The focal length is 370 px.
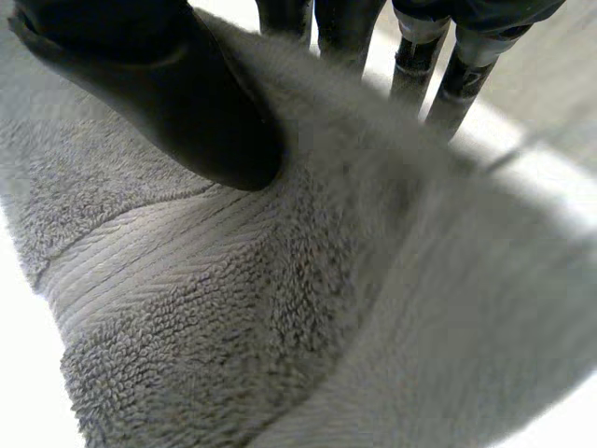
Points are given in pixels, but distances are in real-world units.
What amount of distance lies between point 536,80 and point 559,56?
40 millimetres

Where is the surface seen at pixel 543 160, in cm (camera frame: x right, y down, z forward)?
(38.8, -9.5, 57.0)

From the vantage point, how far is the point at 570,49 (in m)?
0.526

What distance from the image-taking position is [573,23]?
0.517 metres

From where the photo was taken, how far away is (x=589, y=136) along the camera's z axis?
536mm

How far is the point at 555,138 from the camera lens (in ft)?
1.863

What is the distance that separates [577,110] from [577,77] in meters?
0.046

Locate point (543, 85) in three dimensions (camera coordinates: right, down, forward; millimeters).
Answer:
(383, -209, 561)

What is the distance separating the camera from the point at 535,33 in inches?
21.69

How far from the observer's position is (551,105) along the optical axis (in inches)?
22.05

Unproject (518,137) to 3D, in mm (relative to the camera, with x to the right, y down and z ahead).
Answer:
(369, -138, 603)

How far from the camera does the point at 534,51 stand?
0.559 meters

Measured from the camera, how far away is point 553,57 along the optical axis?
1.780 feet

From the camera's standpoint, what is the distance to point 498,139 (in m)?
0.582
